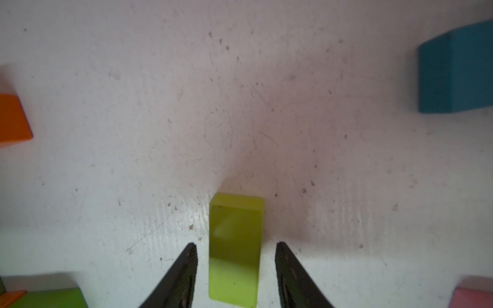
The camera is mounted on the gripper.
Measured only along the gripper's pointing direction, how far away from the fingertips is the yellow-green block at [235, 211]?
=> 6 mm.
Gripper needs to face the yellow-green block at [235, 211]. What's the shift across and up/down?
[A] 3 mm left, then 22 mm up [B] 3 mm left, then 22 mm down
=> [A]
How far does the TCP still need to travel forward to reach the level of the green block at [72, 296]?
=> 12 mm.
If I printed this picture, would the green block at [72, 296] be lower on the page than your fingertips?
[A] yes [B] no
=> [A]
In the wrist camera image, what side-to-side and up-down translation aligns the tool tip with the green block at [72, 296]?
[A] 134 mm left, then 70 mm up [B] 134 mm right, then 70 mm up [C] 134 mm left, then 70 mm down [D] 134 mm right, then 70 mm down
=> [C]
